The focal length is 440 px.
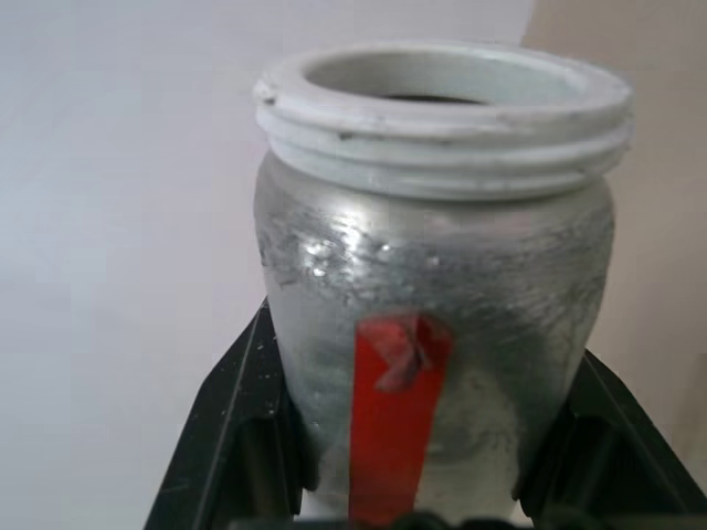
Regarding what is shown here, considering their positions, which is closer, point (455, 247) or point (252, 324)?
point (455, 247)

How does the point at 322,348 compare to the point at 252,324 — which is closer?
the point at 322,348

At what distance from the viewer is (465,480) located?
0.06 m

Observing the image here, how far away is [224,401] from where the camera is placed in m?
0.06

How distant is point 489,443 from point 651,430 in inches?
0.96

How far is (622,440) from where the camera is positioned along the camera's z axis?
60 mm

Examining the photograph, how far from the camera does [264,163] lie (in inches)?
2.42

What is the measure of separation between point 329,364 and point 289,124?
0.100 feet

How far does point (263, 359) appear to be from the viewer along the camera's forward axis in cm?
6.8

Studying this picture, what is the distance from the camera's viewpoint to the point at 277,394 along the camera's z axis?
62 millimetres

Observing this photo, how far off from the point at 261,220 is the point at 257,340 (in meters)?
0.02

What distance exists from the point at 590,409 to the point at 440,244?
0.116 ft

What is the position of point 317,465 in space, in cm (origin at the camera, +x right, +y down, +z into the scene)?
(-0.5, 3.0, 6.5)

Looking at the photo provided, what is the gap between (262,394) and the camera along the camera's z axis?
62 millimetres

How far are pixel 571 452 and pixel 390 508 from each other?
0.03 m

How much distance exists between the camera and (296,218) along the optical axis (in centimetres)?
5.5

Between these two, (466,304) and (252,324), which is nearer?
(466,304)

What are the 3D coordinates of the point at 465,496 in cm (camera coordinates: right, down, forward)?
(1.7, 3.4, 6.4)

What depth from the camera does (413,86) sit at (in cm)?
6.6

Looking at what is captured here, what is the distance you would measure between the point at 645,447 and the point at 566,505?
0.052 ft

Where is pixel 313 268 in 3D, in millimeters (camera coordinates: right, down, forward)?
(-5, 0, 54)
